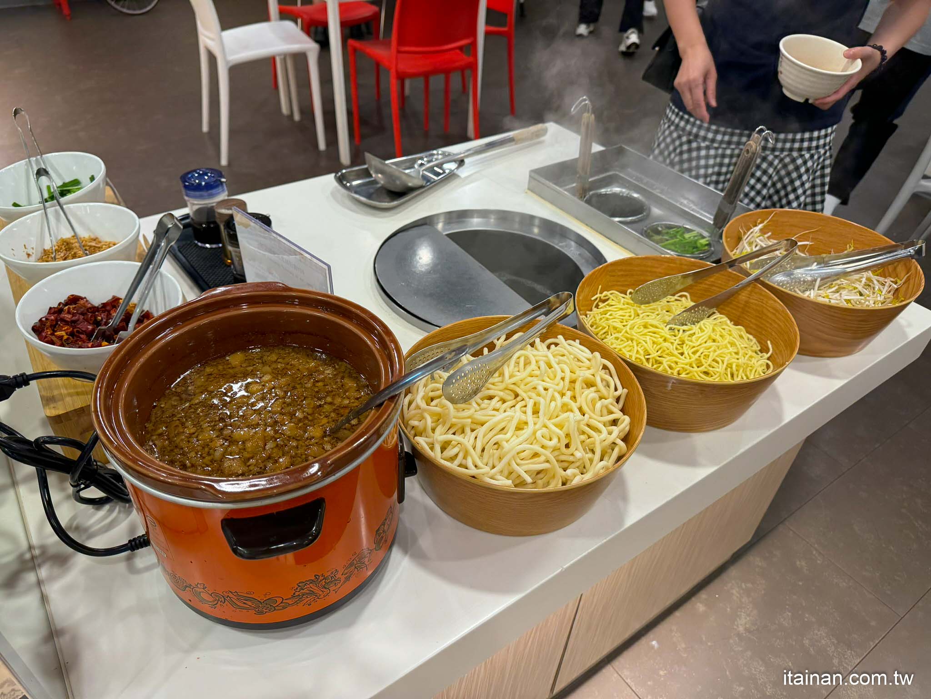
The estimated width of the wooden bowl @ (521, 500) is 22.4 cm.
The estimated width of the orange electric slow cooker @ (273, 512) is 27.7 cm.
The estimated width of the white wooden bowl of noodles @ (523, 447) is 23.2 cm.
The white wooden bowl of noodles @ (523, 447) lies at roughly 71.3 cm from the camera.
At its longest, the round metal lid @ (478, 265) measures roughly 34.0 cm.
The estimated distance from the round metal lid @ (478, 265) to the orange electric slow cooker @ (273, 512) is 58.6 cm.
